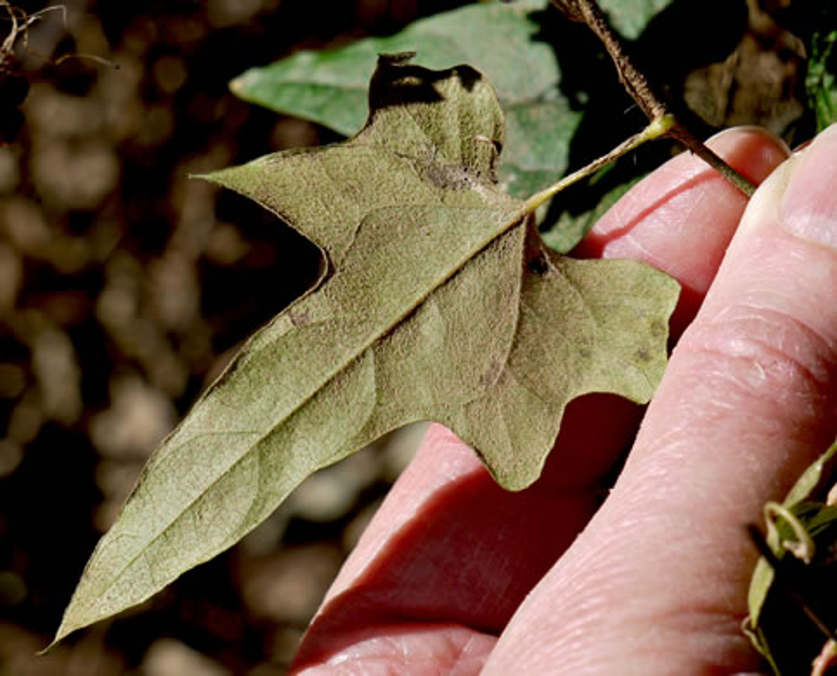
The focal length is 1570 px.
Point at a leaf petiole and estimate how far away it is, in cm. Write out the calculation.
Location: (602, 162)
Edges: (524, 208), (673, 118)
Span in pixels = sqrt((673 - 524)**2 + (208 - 118)**2) = 174 px
Actual span ~ 1.9 cm
Depth = focal length * actual span / span in pixels = 1570 * 1.9 / 174 = 17.1 cm
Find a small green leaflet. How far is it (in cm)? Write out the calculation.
Location: (389, 331)
Edges: (56, 638), (529, 217)
Span in pixels = sqrt((529 - 56)**2 + (638 - 217)**2) = 633 px
Actual span ~ 7.0 cm
Depth = focal length * actual span / span in pixels = 1570 * 7.0 / 633 = 17.4 cm
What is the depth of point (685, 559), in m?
0.16
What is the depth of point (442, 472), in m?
0.22
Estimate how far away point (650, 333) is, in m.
0.17
